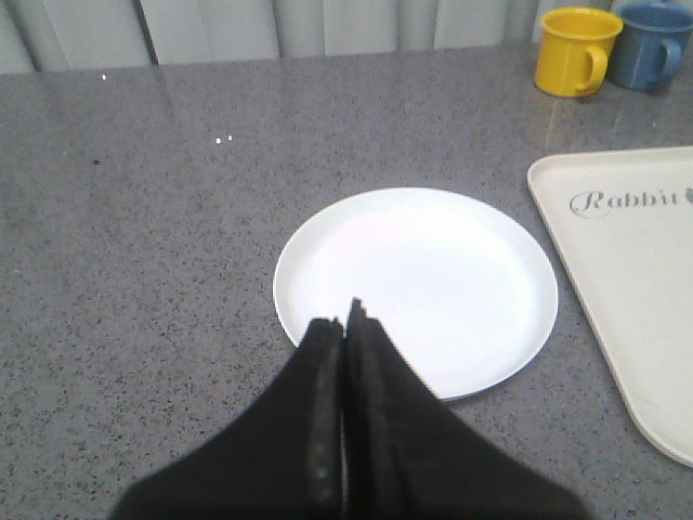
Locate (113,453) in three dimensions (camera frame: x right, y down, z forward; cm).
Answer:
(-13.0, 12.1, 29.8)

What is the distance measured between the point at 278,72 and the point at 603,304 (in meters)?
0.452

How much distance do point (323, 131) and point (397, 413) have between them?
1.563ft

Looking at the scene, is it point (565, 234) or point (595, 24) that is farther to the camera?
point (595, 24)

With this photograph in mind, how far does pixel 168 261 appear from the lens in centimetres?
40.8

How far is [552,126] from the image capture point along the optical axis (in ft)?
1.692

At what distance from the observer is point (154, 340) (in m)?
0.354

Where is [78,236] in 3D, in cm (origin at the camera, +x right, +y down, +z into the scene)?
(-21.9, 0.1, 43.5)

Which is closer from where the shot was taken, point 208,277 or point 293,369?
point 293,369

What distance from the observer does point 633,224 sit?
403 millimetres

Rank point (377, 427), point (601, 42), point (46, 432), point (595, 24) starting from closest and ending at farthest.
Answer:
point (377, 427) < point (46, 432) < point (601, 42) < point (595, 24)

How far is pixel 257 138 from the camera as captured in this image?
0.532 m

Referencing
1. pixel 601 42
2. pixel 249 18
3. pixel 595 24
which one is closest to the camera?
pixel 601 42

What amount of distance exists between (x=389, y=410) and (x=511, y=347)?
0.893ft

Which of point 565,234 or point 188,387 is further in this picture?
point 565,234

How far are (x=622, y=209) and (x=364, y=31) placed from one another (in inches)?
14.74

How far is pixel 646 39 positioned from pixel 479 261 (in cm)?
32.1

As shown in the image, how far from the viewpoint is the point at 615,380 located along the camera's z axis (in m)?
0.305

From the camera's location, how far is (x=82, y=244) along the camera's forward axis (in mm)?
428

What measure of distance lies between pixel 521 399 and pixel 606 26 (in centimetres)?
40.8

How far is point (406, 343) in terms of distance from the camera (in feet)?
1.114

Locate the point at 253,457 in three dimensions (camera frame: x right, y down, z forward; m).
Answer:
(-0.011, 0.027, 0.065)

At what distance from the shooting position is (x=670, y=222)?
1.313 ft
